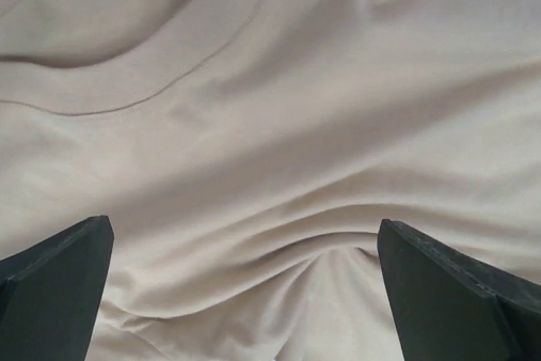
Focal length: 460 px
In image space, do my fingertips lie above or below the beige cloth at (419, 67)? Below
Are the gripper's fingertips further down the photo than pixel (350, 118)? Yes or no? Yes
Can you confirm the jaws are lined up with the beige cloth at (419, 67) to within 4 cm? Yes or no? No
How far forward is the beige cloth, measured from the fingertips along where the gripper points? About 10.5 cm
